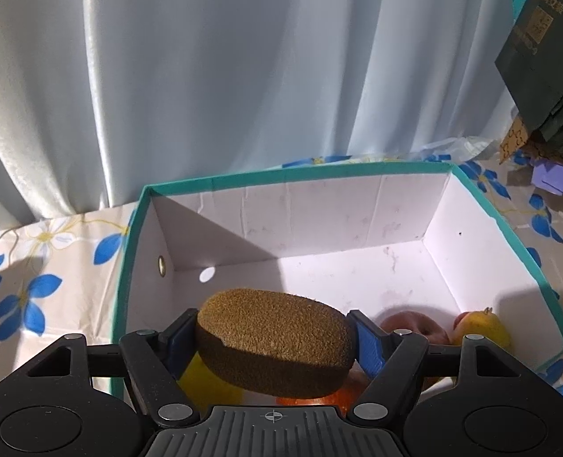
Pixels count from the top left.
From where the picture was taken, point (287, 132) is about 0.429 meters away.
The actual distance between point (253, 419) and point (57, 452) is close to 0.040 meters.
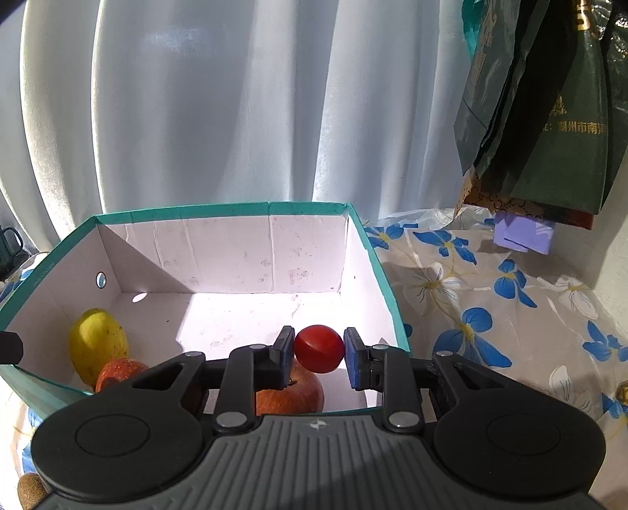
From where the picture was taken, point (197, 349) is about 0.251 meters away.
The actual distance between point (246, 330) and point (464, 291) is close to 0.254 meters.
